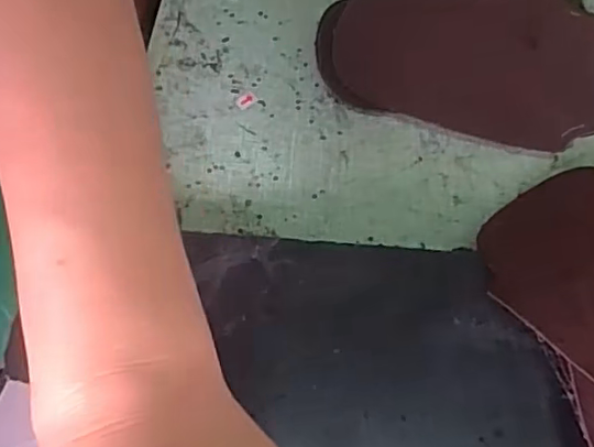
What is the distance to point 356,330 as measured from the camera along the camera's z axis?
26.8 centimetres

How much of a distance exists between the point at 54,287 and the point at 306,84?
21.4 centimetres

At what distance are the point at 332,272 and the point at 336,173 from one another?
6.8 centimetres

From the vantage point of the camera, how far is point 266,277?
0.913ft

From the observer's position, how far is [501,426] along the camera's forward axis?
252 millimetres

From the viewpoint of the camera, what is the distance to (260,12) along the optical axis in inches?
14.44

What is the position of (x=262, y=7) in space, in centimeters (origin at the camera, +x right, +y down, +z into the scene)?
(-2.1, -12.9, 36.8)

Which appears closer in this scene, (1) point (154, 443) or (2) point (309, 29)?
(1) point (154, 443)

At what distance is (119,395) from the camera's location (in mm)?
163

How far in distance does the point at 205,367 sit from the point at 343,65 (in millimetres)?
213

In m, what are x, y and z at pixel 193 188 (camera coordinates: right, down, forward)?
(-0.054, -0.018, 0.322)

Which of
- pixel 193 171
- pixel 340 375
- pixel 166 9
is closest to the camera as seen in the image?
pixel 340 375

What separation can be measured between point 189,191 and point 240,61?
86 mm

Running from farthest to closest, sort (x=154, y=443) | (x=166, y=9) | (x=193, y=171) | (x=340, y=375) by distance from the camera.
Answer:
(x=166, y=9) > (x=193, y=171) > (x=340, y=375) > (x=154, y=443)

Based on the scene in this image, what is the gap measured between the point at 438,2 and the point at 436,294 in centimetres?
18.3

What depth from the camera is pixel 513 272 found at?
0.270 m

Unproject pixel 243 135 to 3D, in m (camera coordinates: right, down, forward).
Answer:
(-0.029, -0.047, 0.335)

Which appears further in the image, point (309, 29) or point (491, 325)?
point (309, 29)

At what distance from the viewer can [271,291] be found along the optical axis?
27.5cm

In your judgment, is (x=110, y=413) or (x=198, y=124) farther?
(x=198, y=124)

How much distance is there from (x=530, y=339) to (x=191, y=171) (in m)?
0.185

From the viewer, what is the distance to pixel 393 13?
1.155 feet

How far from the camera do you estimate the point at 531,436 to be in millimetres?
250
